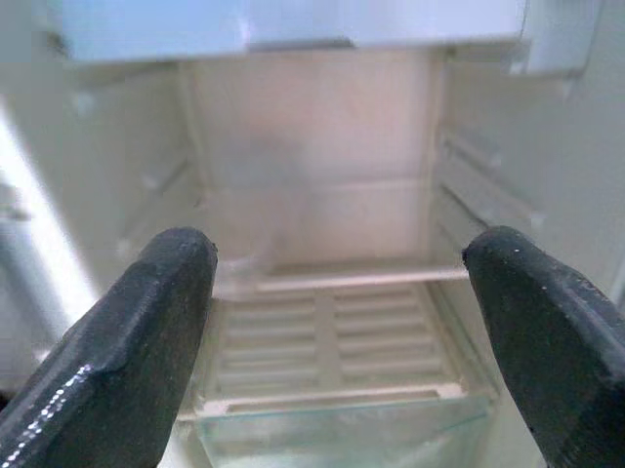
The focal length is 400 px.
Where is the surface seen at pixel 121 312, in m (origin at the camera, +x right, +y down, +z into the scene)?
(-0.031, 0.013, 0.064)

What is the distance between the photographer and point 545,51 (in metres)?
0.268

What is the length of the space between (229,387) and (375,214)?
12.57 inches

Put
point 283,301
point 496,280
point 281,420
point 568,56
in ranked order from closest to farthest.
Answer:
point 496,280, point 568,56, point 281,420, point 283,301

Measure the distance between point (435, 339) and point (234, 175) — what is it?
1.166 ft

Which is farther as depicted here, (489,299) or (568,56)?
(568,56)

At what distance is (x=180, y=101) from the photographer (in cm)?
51.2

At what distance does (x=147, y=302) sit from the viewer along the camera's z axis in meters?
0.067

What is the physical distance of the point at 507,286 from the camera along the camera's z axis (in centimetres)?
8.4

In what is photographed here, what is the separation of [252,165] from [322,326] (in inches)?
9.74

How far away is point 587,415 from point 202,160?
556 mm

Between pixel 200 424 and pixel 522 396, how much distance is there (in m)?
0.449

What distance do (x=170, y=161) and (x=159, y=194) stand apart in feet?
0.186

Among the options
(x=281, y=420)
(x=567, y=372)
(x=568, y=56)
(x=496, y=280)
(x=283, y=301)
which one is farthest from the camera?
(x=283, y=301)

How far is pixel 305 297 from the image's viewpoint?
58.0 cm

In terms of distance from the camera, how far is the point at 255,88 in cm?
52.3

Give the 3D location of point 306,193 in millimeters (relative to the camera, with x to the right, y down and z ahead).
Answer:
(-9, -54, 592)

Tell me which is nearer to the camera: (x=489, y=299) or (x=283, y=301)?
(x=489, y=299)

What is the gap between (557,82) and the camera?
307 mm

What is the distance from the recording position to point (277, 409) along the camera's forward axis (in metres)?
0.444

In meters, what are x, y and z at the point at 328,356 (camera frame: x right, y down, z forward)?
(0.020, 0.157, 0.491)

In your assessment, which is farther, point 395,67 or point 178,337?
point 395,67

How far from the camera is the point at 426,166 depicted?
0.569 meters
